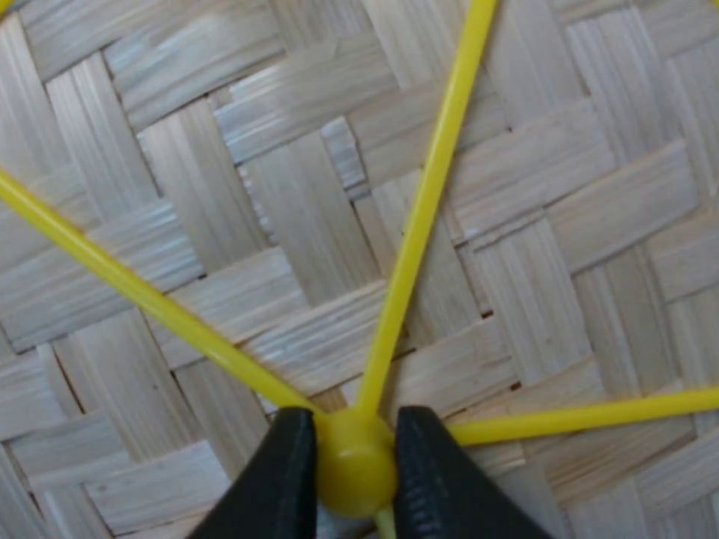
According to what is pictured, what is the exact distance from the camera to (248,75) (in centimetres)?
11.5

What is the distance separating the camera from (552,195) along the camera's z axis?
0.387ft

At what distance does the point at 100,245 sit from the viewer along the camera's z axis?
118mm

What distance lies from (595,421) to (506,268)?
0.03m

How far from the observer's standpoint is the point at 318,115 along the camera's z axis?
0.12 m

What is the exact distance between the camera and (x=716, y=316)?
0.400ft

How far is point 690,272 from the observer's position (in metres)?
0.12

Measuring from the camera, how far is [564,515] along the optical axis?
12.0 centimetres

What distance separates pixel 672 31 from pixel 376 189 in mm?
57

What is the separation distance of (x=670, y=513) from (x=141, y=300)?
0.10 meters

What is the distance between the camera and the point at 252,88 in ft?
0.38

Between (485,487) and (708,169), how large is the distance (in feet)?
0.23

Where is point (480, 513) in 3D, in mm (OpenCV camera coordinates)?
(14, 29, 81)

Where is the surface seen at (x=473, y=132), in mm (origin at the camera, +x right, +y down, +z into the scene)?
(19, -23, 118)

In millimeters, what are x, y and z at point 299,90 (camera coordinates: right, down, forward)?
(-10, -30, 115)

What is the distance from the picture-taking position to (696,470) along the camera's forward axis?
123 mm

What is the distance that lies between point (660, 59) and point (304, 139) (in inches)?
2.45
